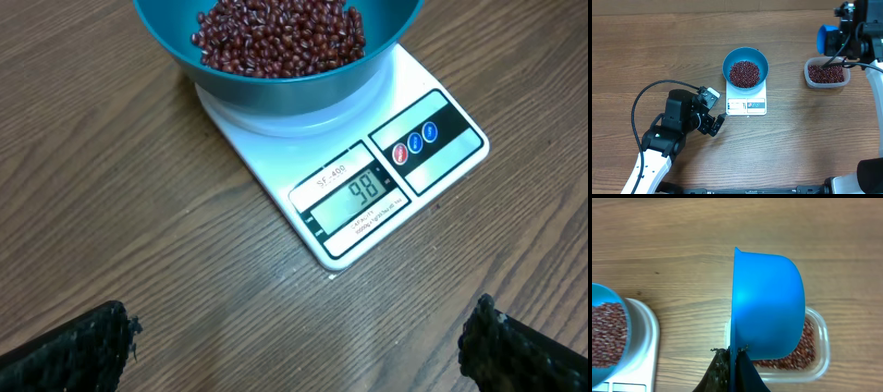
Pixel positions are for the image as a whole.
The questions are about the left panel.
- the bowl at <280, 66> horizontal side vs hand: left
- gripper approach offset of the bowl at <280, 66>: 0.176 metres
